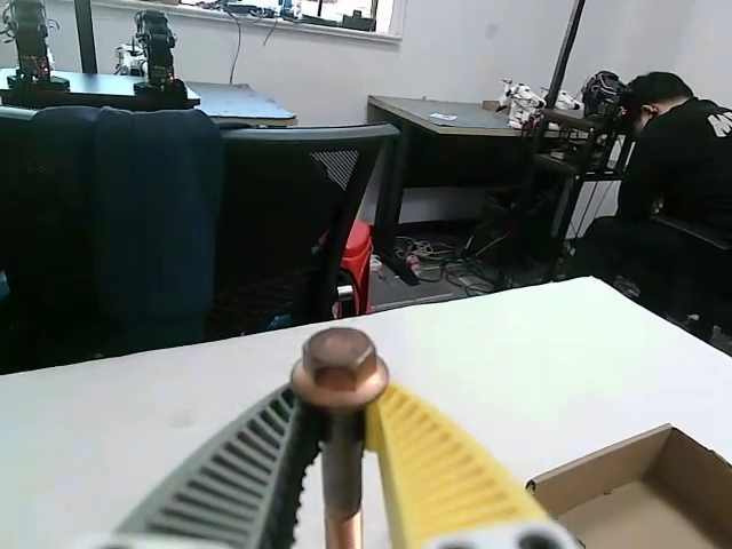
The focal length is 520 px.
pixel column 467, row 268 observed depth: 2415 millimetres
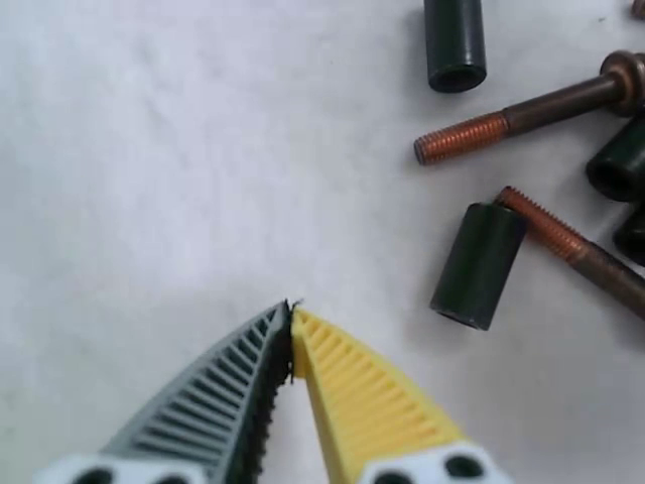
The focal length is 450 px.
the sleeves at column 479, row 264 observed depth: 135 millimetres
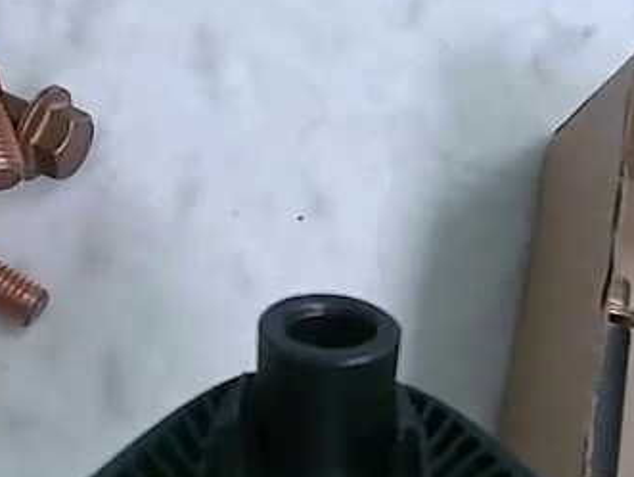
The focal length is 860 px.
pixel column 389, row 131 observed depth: 212 millimetres
